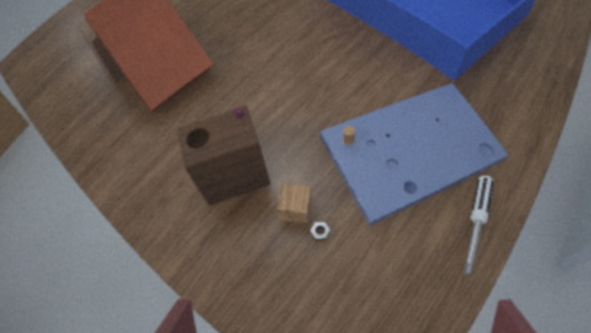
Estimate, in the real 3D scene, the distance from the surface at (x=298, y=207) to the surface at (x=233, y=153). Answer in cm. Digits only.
7.9
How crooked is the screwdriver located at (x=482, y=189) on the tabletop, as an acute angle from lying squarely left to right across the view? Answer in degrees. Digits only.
67
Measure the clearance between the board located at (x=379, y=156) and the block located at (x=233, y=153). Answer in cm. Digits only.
6.8
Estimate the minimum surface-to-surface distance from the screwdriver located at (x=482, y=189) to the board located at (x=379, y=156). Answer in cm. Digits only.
0.8
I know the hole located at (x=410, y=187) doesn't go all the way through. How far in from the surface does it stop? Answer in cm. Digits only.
0.8
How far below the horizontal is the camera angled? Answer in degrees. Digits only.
60
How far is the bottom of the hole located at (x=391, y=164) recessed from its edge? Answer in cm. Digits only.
0.4
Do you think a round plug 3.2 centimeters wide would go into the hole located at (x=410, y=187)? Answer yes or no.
no
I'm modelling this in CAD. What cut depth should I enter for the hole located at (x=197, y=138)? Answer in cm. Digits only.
1.5
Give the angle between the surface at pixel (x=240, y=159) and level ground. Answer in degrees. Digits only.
90
